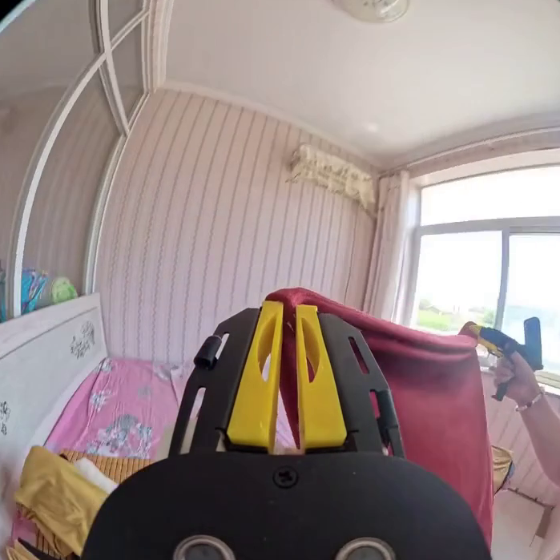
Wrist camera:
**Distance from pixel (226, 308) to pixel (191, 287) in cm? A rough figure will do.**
31

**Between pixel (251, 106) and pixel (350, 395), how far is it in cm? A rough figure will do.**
241

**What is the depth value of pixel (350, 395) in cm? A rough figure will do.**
7

